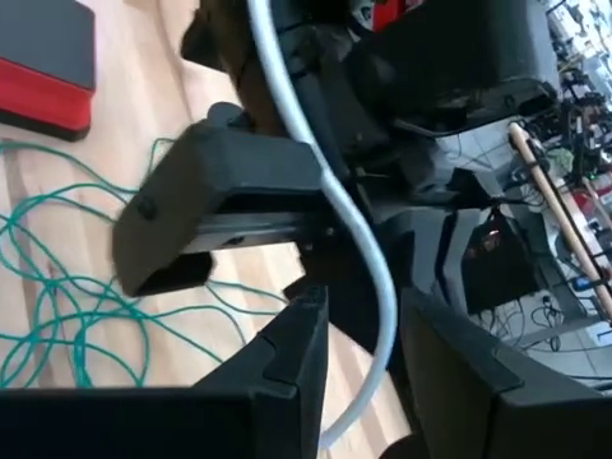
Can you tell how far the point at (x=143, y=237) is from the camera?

approx. 9.9 cm

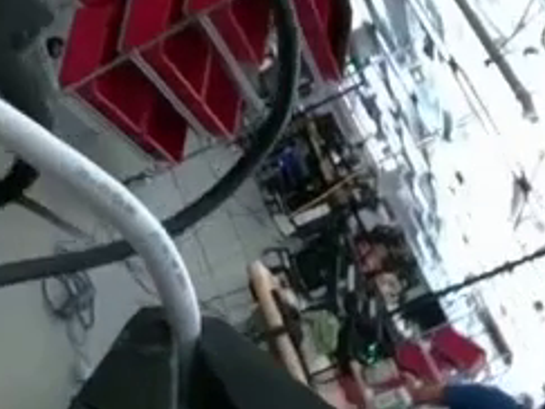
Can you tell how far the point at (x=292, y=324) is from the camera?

approx. 245.4 cm

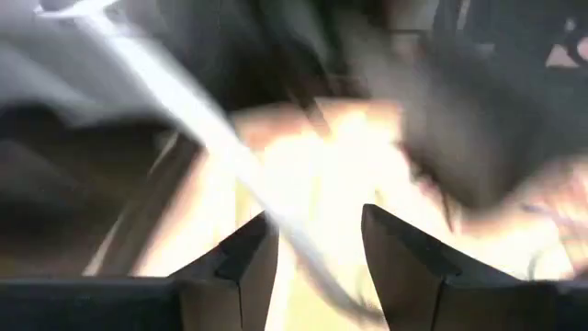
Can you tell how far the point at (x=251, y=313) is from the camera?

approx. 6.9 cm

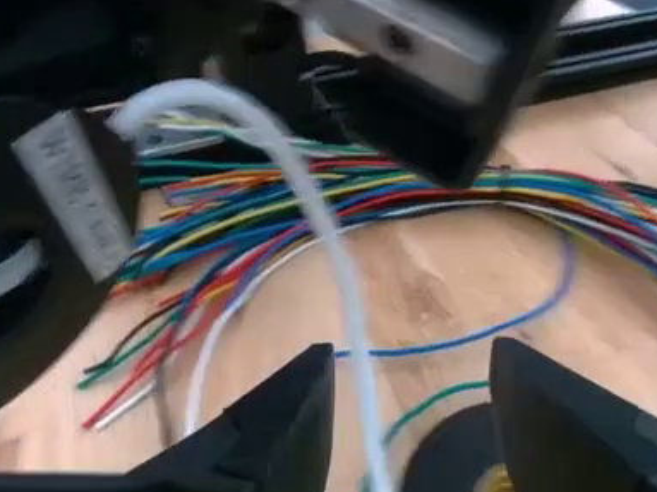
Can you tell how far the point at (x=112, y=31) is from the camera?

approx. 10.3 cm

